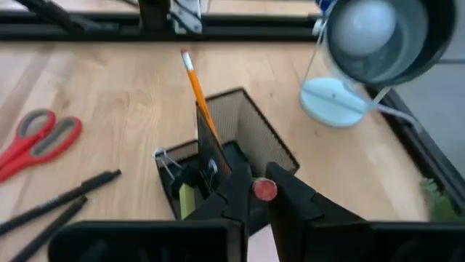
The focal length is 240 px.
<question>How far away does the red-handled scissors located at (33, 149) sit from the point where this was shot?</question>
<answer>27.5 centimeters.</answer>
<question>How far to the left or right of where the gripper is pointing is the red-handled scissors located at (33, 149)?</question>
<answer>24.9 centimeters to the left.</answer>
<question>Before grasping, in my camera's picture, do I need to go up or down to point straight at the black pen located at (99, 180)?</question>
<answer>Down.</answer>
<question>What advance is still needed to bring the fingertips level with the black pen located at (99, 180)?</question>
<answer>13.0 centimeters.</answer>
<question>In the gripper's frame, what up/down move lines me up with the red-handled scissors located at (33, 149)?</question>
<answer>6.0 centimeters down.</answer>
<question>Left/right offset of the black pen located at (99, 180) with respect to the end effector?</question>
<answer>16.2 centimeters to the left.</answer>
